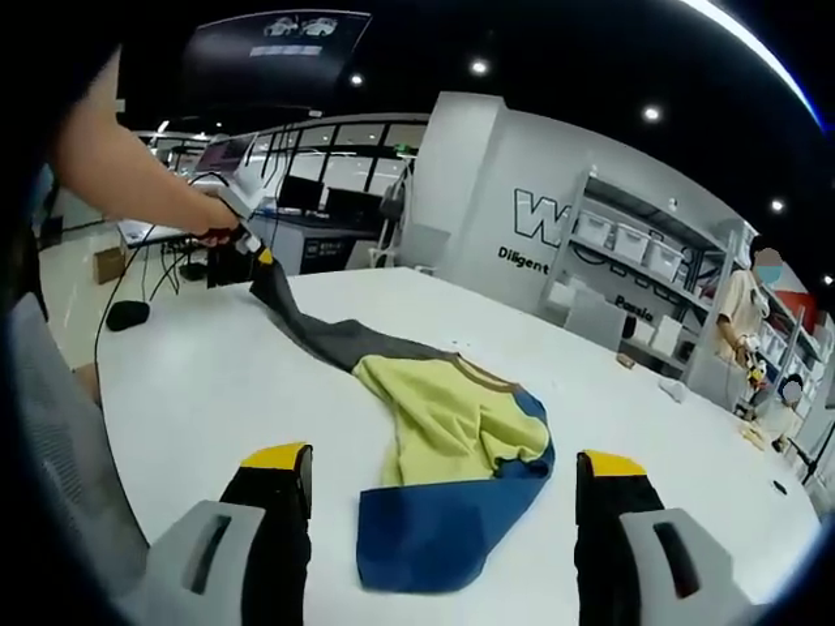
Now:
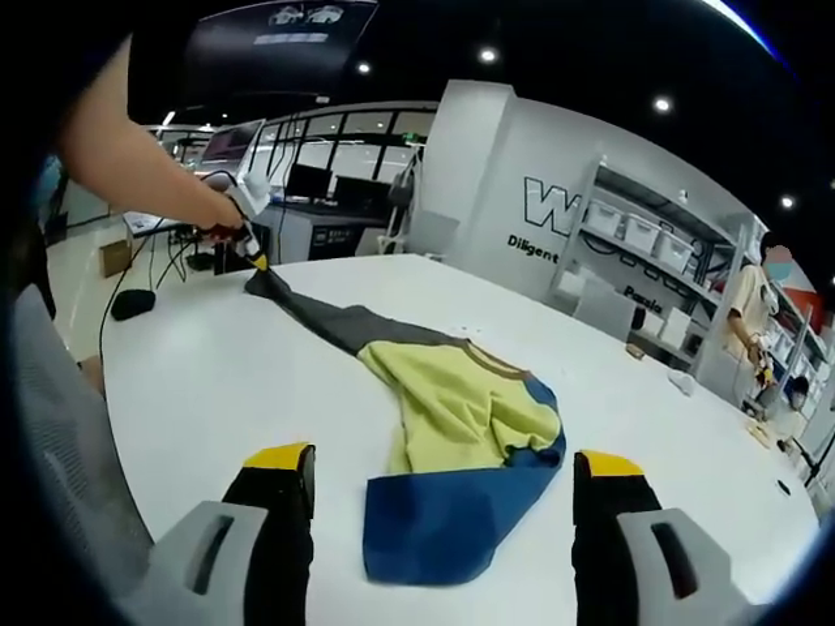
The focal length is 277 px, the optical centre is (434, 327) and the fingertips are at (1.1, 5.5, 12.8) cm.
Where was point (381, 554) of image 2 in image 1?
[374, 563]
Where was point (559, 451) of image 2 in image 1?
[547, 463]
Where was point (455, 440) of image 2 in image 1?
[446, 453]
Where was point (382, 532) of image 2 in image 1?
[376, 542]
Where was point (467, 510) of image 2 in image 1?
[458, 521]
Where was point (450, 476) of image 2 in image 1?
[441, 488]
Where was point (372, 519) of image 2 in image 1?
[365, 529]
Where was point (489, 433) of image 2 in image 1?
[479, 446]
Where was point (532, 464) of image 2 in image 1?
[522, 476]
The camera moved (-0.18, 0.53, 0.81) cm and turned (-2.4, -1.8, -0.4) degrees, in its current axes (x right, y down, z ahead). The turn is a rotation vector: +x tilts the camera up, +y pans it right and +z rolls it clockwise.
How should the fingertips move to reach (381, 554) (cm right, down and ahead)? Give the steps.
Match in image 1: (374, 563)
Lens distortion: too large to triangulate
Estimated depth ≈ 14.1 cm
Right of the camera ≈ -3.7 cm
Down from the camera ≈ 15.9 cm
From the fingertips = (right, down, depth) - fingertips = (-3.7, 15.9, 14.1) - (1.1, 5.5, 12.8) = (-4.8, 10.4, 1.3) cm
Would closing now pinch that exact spot? no
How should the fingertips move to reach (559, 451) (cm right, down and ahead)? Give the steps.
Match in image 1: (547, 463)
Lens distortion: too large to triangulate
Estimated depth ≈ 25.8 cm
Right of the camera ≈ 13.6 cm
Down from the camera ≈ 13.7 cm
From the fingertips = (right, down, depth) - fingertips = (13.6, 13.7, 25.8) - (1.1, 5.5, 12.8) = (12.5, 8.2, 13.0) cm
Would closing now pinch that exact spot? no
